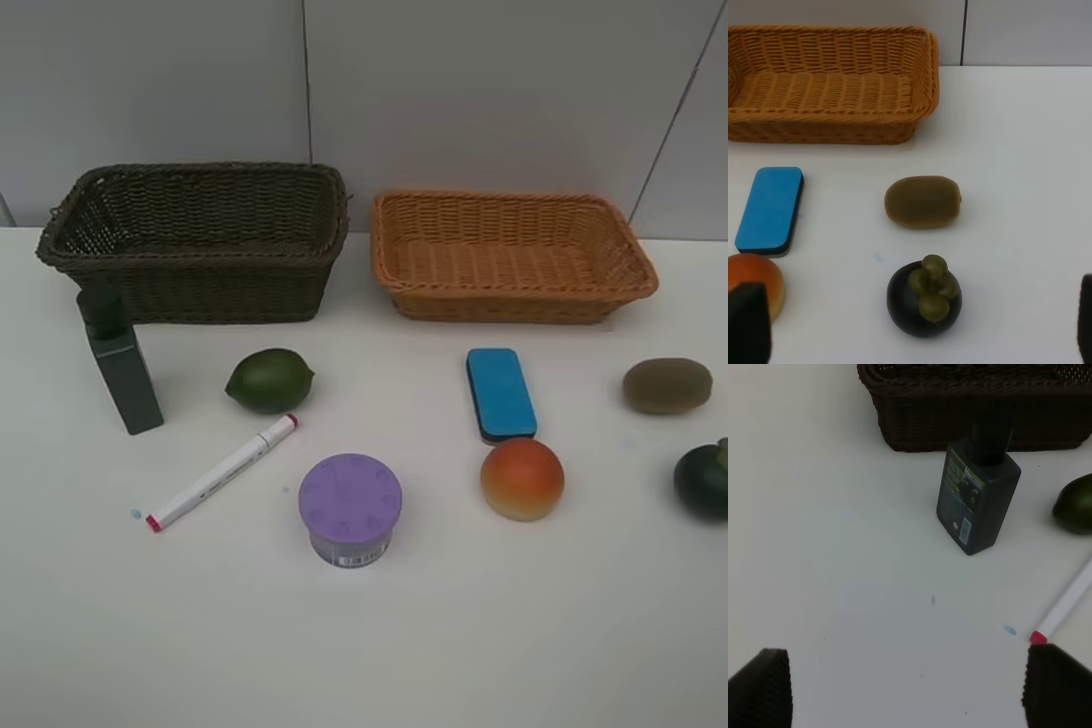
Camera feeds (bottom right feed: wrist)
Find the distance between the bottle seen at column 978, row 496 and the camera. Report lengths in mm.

Looks like 358 millimetres.

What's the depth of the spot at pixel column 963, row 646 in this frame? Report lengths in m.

The spot at pixel column 963, row 646 sits about 0.370 metres away.

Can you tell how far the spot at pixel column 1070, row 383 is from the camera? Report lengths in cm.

About 42.1 centimetres.

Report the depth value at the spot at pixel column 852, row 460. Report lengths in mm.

Roughly 517 millimetres.

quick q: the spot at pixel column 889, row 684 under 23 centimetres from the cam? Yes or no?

No.

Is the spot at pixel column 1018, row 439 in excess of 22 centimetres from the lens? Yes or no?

Yes.

